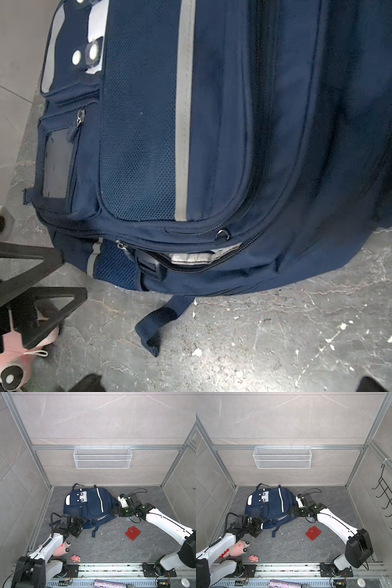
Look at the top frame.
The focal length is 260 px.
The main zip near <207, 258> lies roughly 121 millimeters from the fingertips.
